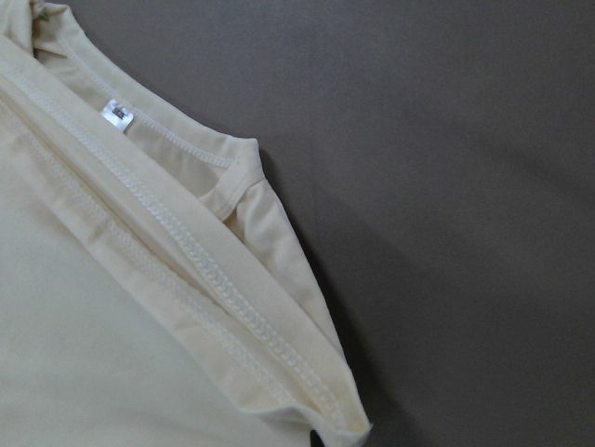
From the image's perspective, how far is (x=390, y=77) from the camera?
0.620ft

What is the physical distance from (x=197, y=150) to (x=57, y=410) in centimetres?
16.2

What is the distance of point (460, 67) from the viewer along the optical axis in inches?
7.08

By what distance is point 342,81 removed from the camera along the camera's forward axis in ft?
0.642

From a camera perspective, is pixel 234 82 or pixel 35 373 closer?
pixel 234 82

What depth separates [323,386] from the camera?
167 mm

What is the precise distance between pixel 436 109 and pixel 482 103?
0.059ft

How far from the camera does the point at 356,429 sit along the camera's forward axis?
0.525ft

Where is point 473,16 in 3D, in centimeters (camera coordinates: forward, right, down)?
(17.9, 7.3, -8.6)

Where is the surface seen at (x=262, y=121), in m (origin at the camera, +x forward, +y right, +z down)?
(0.208, -0.017, -0.049)

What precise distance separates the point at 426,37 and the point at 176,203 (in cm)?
13.6

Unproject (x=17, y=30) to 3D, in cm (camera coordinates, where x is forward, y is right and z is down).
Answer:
(25.3, -16.7, -11.4)

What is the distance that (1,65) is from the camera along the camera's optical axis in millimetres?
252

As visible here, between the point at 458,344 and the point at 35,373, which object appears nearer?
the point at 458,344

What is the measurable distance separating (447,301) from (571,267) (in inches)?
1.86

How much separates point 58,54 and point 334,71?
0.165 metres

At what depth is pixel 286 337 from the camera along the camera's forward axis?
0.575 ft

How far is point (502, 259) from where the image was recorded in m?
0.172

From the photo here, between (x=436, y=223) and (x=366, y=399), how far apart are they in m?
0.081

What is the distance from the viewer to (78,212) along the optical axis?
0.225 meters

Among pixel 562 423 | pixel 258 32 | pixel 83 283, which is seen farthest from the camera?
pixel 83 283

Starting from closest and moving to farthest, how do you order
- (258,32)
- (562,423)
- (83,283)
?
(562,423) < (258,32) < (83,283)
